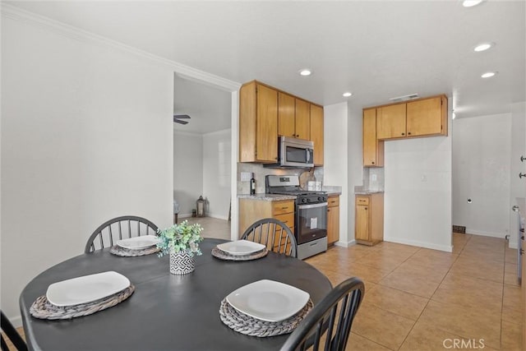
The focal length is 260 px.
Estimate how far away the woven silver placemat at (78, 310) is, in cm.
88.4
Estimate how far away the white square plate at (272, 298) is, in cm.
93.9
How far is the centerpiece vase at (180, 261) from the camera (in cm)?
123.1
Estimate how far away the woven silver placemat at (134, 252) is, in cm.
151.4
